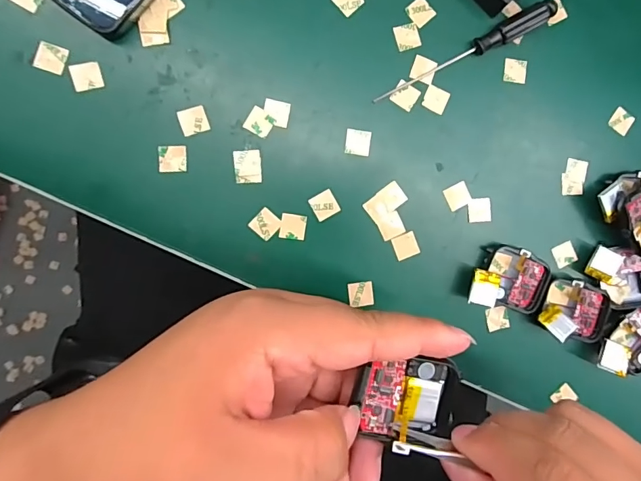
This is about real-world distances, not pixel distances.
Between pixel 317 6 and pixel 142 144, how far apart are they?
0.13 metres

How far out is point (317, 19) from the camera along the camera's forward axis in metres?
0.26

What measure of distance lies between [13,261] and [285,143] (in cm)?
94.3

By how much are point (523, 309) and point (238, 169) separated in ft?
0.67

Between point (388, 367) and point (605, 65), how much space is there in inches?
9.89

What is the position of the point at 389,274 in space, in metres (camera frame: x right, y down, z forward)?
(0.046, 0.021, 0.282)

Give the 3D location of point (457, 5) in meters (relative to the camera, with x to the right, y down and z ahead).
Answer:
(0.089, -0.153, 0.257)

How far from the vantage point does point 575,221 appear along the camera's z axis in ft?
0.91

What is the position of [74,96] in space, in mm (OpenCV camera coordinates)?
(-139, -84, 268)

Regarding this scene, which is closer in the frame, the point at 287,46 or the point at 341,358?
the point at 341,358

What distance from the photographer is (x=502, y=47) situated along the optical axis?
259 mm

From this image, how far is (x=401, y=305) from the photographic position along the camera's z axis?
28.6 centimetres

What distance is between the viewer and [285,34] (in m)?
0.26

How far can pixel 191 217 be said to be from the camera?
27.5 centimetres

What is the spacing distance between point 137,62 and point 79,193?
82 millimetres

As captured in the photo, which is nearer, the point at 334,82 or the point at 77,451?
the point at 77,451

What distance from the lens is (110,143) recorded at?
272mm

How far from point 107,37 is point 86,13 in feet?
0.05

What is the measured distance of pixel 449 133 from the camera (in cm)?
26.9

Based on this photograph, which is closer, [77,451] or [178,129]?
[77,451]

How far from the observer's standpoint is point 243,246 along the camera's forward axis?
277 millimetres
